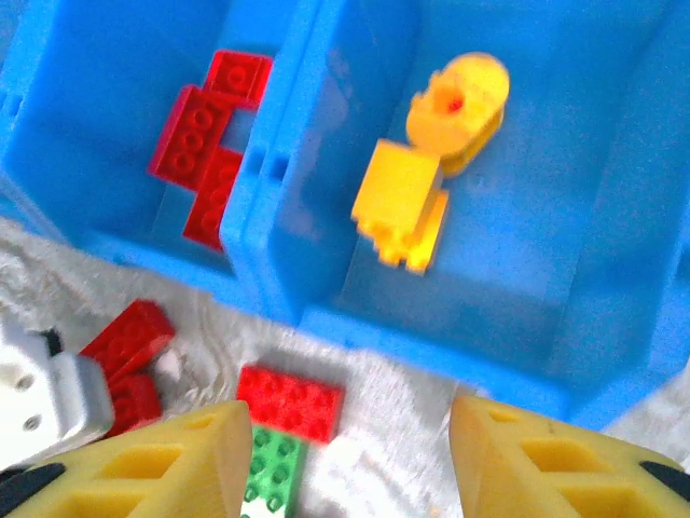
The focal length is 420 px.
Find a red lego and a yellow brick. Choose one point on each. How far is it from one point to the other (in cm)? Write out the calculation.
Red lego: at (300, 407), depth ≈ 24.7 cm
Yellow brick: at (456, 116), depth ≈ 22.7 cm
Offset in the image plane ≈ 18.6 cm
Depth offset = 24.7 - 22.7 = 2.0 cm
Straight-line distance = √(offset in the image plane² + depth offset²) = √(18.6² + 2.0²) = 18.7 cm
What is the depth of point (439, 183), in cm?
21.1
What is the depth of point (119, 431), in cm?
27.5
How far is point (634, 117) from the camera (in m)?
0.22
